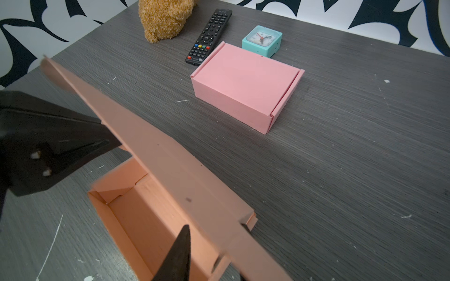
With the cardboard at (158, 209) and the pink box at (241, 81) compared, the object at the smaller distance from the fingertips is the cardboard.
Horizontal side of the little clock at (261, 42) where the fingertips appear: left
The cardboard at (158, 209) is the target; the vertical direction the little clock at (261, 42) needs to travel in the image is down.
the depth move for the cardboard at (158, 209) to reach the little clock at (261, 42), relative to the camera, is farther
